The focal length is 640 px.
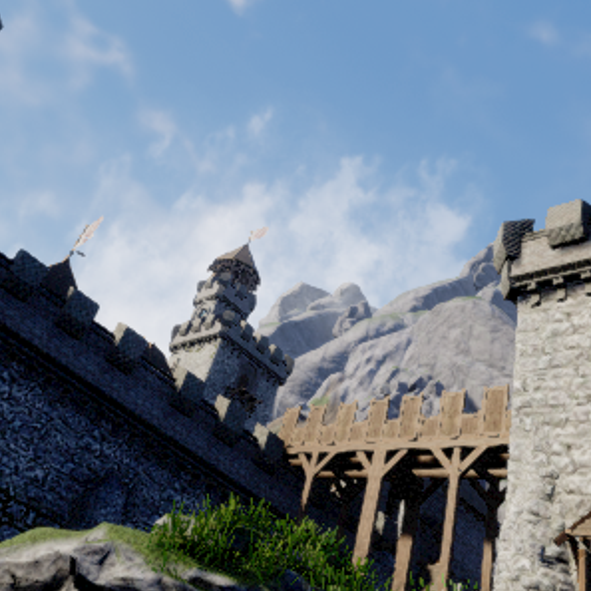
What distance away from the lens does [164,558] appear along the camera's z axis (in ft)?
36.0

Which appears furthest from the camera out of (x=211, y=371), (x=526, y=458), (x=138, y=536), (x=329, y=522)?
(x=211, y=371)

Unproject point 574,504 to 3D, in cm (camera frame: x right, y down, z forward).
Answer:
(793, 582, 2095)

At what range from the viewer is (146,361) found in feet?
103

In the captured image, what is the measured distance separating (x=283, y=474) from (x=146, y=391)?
9593 millimetres

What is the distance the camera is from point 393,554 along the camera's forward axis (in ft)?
135

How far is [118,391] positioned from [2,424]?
17.5 feet

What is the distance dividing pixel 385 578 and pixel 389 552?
2.09 metres

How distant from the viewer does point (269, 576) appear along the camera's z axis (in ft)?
39.2

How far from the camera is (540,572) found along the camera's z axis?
65.9ft

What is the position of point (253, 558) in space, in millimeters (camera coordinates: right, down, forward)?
(-826, 4370, 11806)

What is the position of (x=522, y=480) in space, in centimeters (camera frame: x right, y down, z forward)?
(696, 557, 2236)

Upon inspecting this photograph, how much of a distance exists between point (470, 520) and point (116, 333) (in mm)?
28538

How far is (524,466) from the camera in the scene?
2249 centimetres

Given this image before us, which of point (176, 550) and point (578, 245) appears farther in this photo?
point (578, 245)

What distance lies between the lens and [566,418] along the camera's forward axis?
22.5 metres

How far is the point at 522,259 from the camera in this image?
26.8 metres

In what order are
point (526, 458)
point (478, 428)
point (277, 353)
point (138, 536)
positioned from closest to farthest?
1. point (138, 536)
2. point (526, 458)
3. point (478, 428)
4. point (277, 353)

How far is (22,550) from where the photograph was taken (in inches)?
467

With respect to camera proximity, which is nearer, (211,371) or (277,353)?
(211,371)

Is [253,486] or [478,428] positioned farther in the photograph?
[253,486]

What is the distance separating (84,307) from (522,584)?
19.5 meters

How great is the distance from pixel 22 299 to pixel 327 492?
20.0 metres
